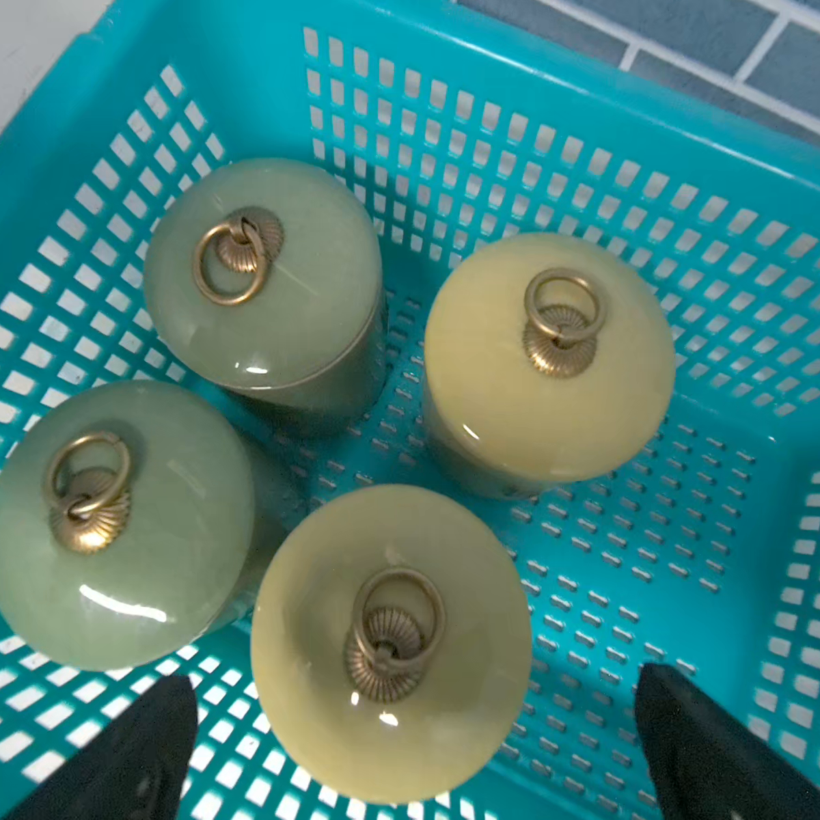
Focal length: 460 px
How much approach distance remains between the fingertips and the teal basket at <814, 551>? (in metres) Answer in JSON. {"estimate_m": 0.103}
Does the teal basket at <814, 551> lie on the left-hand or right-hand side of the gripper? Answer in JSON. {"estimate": "right"}
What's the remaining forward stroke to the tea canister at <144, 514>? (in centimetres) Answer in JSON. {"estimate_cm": 4.4}
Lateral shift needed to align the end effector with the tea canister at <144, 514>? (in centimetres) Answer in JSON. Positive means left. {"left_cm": 7.8}
